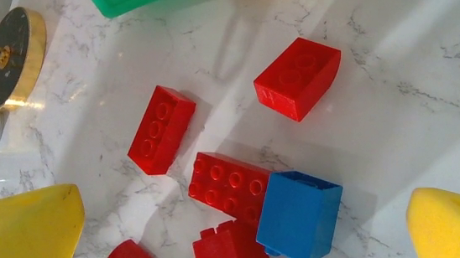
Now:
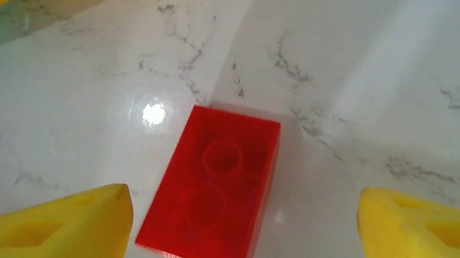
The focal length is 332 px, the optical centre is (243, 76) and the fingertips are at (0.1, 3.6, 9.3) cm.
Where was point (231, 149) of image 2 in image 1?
[310, 58]
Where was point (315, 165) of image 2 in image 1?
[357, 81]
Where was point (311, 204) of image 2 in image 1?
[349, 103]
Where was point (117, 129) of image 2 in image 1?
[256, 48]
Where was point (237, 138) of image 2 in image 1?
[315, 53]
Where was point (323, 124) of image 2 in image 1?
[367, 58]
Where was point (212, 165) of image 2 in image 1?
[299, 63]
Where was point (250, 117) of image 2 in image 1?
[325, 46]
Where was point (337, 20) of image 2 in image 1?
[388, 2]
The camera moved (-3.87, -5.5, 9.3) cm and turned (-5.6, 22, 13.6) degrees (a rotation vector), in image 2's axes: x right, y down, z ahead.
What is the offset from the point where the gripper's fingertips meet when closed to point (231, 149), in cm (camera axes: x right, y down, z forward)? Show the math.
In image 1: (310, 58)
Lens distortion: small
With the camera's turn undone = (310, 58) rotated by (5.6, -22, -13.6) degrees = (172, 25)
Parallax in y = 25 - 149 = -124 px
Pixels from centre = 25 - 76 = -51 px
Depth = (focal length × move down - pixels from centre × move ahead) / parallax = (332 × (-5.5) - (-51) × 9.3) / (-124) = (-1826 - (-474.3)) / (-124) = -1351.7 / (-124) = 10.9 cm
Right of the camera = (x - centre x) × depth / focal length = (231 - 243) × 10.9 / 332 = -0.4 cm
Down from the camera = (y - centre y) × depth / focal length = (149 - 76) × 10.9 / 332 = 2.4 cm
Offset = (right, down, depth) - fingertips = (-0.4, 2.4, 10.9) - (0.1, 3.6, 9.3) = (-0.5, -1.2, 1.6) cm
Would the fingertips close on that exact spot? no
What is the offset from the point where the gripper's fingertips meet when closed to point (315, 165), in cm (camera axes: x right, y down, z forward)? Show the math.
In image 1: (357, 81)
Lens distortion: small
With the camera's turn undone = (357, 81) rotated by (5.6, -22, -13.6) degrees = (221, 38)
Parallax in y = 38 - 165 = -127 px
Pixels from centre = 38 - 76 = -38 px
Depth = (focal length × move down - pixels from centre × move ahead) / parallax = (332 × (-5.5) - (-38) × 9.3) / (-127) = (-1826 - (-353.4)) / (-127) = -1472.6 / (-127) = 11.6 cm
Right of the camera = (x - centre x) × depth / focal length = (315 - 243) × 11.6 / 332 = 2.5 cm
Down from the camera = (y - centre y) × depth / focal length = (165 - 76) × 11.6 / 332 = 3.1 cm
Offset = (right, down, depth) - fingertips = (2.5, 3.1, 11.6) - (0.1, 3.6, 9.3) = (2.4, -0.5, 2.3) cm
Would the fingertips close on that exact spot? no
